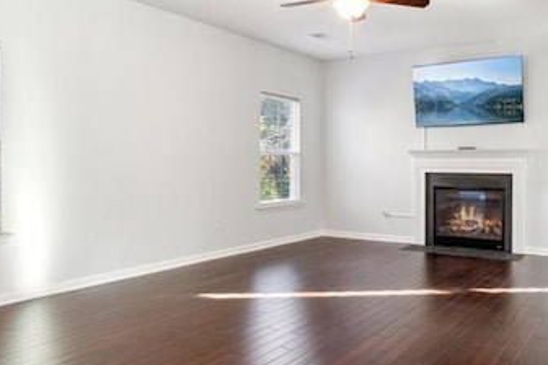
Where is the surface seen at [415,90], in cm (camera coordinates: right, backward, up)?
(201, -705, 131)

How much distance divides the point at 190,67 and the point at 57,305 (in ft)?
9.52

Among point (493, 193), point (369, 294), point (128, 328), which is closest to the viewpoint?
point (128, 328)

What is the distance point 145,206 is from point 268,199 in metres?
2.06

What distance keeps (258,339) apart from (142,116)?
302 cm

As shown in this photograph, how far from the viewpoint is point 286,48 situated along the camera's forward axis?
7244mm

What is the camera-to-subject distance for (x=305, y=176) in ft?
25.6

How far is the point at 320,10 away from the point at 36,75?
2735mm

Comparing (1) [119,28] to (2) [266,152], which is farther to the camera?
(2) [266,152]

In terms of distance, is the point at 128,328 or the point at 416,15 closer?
the point at 128,328

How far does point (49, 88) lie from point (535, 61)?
544 cm

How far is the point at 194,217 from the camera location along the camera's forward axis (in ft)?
20.1

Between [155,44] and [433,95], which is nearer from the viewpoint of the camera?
[155,44]

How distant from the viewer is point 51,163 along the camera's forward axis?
4.86 m

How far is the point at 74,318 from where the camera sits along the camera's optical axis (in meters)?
4.07

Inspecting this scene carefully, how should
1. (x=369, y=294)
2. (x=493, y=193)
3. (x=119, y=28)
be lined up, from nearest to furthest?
(x=369, y=294), (x=119, y=28), (x=493, y=193)

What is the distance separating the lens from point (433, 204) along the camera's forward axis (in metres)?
7.01

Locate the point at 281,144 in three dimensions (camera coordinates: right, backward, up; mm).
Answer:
(134, -7492, 558)

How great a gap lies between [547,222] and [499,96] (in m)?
1.71

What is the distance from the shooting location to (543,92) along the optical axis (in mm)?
6038

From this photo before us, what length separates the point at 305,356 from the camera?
3.08 m

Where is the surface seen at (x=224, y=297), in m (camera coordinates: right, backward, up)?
(-0.40, -4.53, -0.99)

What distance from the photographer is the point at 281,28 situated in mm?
6184
